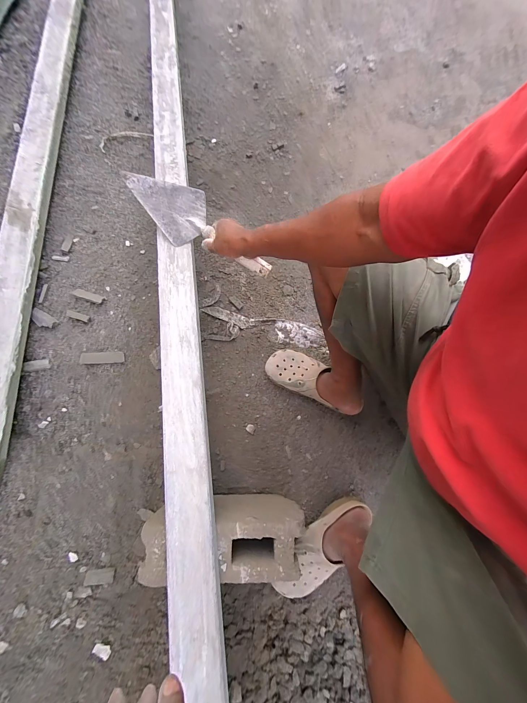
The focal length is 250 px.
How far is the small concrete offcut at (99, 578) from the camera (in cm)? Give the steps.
Edges: (84, 578), (114, 575)
Physical size: about 6.9 cm
Size in pixels = sqrt((114 - 84)^2 + (578 - 575)^2) = 30 px
Distance from the camera = focal length * physical size / size in pixels = 250 * 6.9 / 30 = 57.5 cm
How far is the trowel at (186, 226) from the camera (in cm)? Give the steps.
Edges: (123, 173), (270, 271)
Physical size: about 39.5 cm
Size in pixels = sqrt((270 - 123)^2 + (271 - 173)^2) = 177 px
Distance from the camera = focal length * physical size / size in pixels = 250 * 39.5 / 177 = 55.8 cm
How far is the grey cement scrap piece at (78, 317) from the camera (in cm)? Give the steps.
Edges: (66, 313), (90, 320)
Physical size: about 7.1 cm
Size in pixels = sqrt((90 - 66)^2 + (320 - 313)^2) = 25 px
Distance from the camera = focal length * physical size / size in pixels = 250 * 7.1 / 25 = 71.0 cm
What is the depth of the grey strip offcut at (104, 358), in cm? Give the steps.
Edges: (79, 359), (125, 357)
Physical size: about 12.5 cm
Size in pixels = sqrt((125 - 79)^2 + (359 - 357)^2) = 46 px
Distance from the camera = focal length * physical size / size in pixels = 250 * 12.5 / 46 = 67.9 cm
